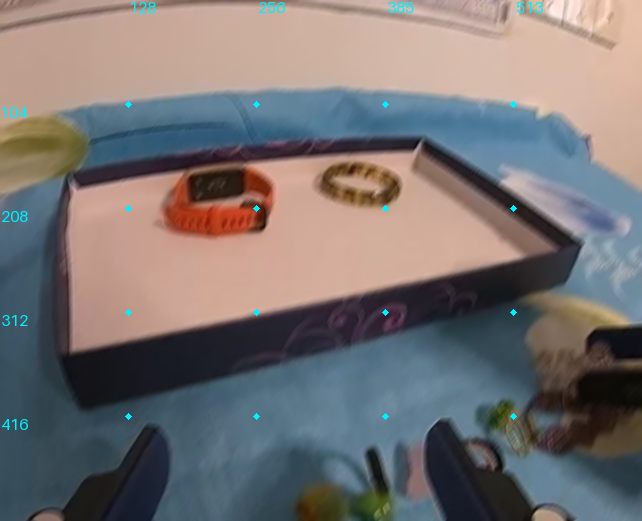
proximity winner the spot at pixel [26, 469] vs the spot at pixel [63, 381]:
the spot at pixel [26, 469]
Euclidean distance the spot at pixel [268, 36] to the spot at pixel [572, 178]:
0.37 m
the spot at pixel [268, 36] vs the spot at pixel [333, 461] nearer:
the spot at pixel [333, 461]
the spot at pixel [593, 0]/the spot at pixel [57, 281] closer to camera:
the spot at pixel [57, 281]
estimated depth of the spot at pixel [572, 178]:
0.47 m
